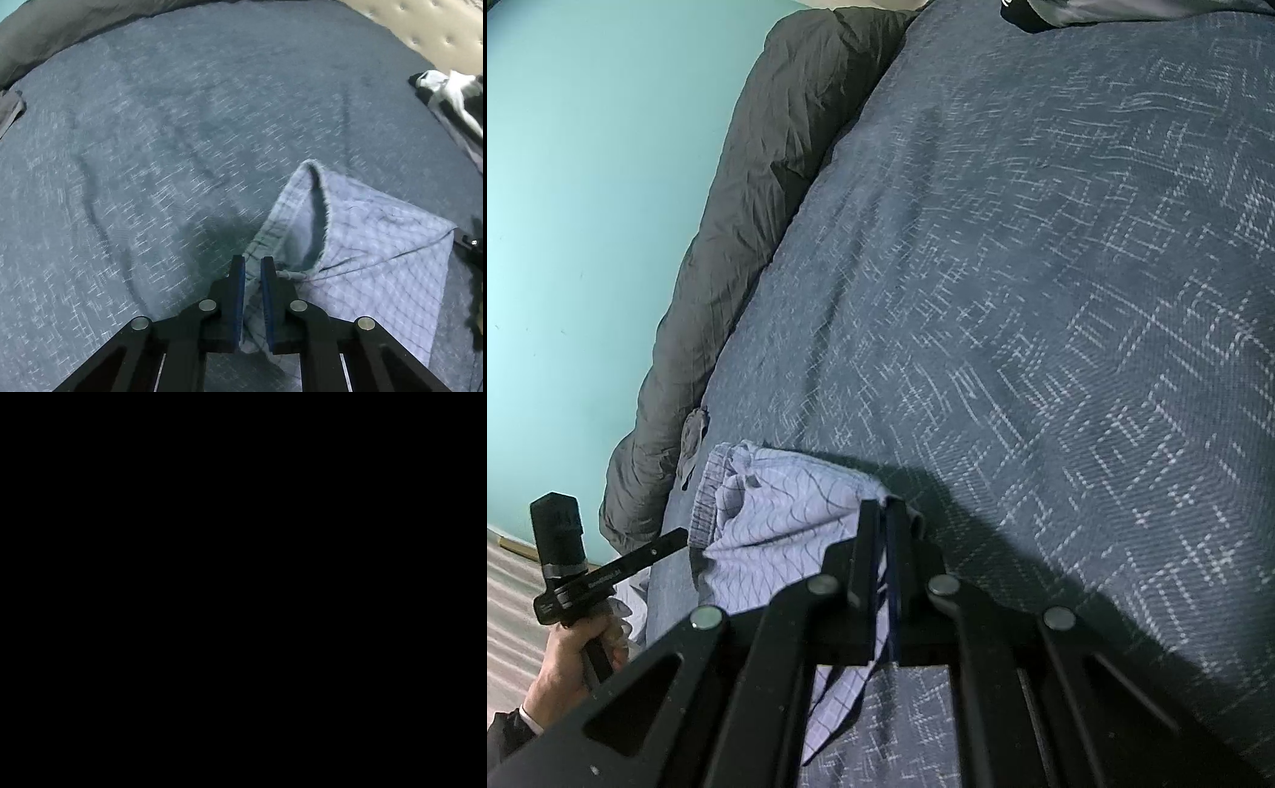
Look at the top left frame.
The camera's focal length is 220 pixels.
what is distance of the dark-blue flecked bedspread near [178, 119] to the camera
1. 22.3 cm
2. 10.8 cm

1.

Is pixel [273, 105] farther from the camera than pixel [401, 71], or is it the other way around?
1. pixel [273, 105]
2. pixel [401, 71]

2.

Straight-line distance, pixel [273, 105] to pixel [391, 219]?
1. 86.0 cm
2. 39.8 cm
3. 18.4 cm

3.

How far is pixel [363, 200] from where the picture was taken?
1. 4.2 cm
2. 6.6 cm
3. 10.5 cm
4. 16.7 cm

4.

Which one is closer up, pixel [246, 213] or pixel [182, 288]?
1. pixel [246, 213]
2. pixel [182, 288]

2.

